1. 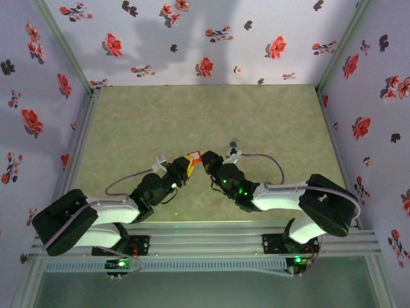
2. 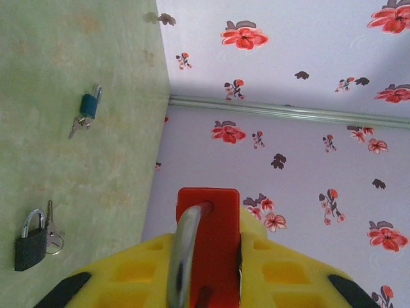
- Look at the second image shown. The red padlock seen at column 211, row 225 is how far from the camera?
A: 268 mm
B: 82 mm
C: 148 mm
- B: 82 mm
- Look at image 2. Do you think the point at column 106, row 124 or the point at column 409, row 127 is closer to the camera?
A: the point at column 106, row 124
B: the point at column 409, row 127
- A: the point at column 106, row 124
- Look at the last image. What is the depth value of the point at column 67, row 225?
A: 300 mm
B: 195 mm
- A: 300 mm
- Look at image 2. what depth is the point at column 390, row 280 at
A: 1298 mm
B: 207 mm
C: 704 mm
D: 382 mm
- C: 704 mm
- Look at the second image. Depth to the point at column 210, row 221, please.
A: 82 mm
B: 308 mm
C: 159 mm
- A: 82 mm
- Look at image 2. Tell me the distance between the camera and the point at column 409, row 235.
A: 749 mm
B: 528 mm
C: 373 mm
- A: 749 mm
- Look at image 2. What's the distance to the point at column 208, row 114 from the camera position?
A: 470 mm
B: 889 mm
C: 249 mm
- B: 889 mm
